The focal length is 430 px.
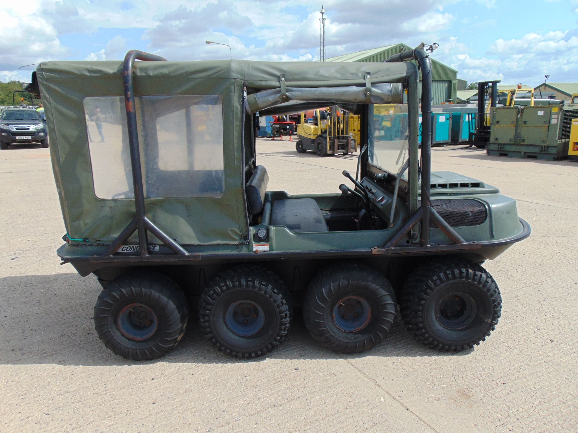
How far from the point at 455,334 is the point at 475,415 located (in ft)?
2.36

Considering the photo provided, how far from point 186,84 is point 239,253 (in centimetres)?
119

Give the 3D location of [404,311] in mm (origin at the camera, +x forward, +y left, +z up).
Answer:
(3275, -888, -726)

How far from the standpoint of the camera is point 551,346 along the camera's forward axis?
3.36 metres

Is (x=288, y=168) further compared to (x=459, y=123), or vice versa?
(x=459, y=123)

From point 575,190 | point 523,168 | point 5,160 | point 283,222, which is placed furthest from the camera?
point 5,160

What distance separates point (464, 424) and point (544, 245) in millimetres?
4036

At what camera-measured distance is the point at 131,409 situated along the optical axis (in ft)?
8.95

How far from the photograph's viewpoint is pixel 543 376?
298 cm

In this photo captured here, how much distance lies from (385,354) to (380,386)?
1.28ft

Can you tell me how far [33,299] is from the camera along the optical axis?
4.41 metres

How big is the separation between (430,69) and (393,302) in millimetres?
1658

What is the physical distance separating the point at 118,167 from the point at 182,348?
1496 millimetres

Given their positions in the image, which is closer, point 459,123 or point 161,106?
point 161,106

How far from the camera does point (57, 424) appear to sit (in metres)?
2.61

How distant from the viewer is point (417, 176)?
9.87 ft

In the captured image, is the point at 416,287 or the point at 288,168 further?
the point at 288,168

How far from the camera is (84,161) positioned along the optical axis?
293 centimetres

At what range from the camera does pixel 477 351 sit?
3305 millimetres

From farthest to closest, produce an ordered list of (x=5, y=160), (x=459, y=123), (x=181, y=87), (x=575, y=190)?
(x=459, y=123) > (x=5, y=160) > (x=575, y=190) > (x=181, y=87)

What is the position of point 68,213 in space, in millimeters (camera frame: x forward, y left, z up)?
(3008, 1556, 20)

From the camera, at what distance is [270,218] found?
3742mm

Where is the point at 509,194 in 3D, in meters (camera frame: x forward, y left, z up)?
(8.85, -4.57, 0.45)
